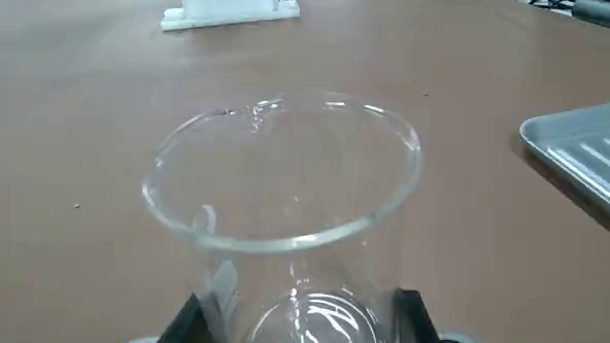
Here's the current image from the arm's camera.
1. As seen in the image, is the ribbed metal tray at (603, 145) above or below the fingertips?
Above
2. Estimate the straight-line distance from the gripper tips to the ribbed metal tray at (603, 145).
Around 24.3 cm
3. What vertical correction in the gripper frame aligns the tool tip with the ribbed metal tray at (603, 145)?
5.0 cm up
